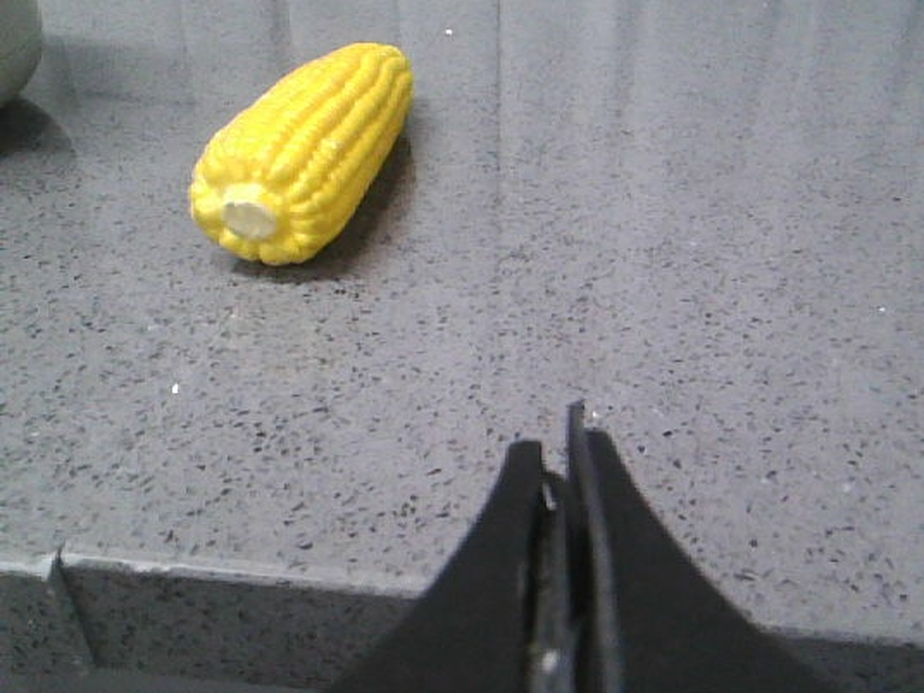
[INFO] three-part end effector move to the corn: left 9 cm, up 0 cm, forward 16 cm
